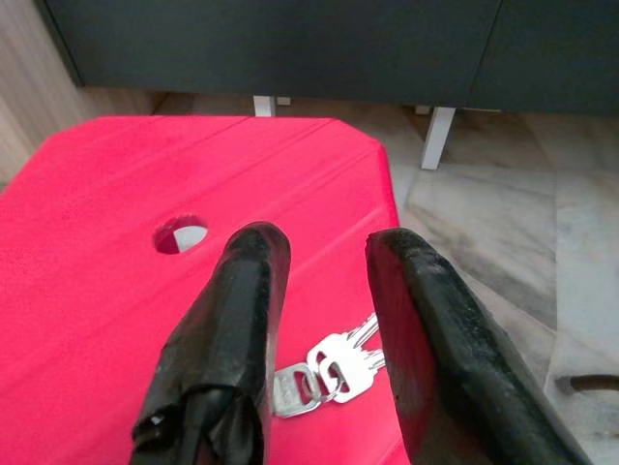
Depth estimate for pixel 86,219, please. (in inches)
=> about 9.0 inches
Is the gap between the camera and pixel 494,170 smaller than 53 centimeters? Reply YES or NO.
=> NO
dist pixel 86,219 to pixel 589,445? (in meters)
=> about 0.695 meters
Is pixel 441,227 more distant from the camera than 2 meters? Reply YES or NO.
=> NO
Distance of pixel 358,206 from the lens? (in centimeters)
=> about 23.3 centimeters
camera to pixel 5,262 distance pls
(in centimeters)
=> about 20.7 centimeters
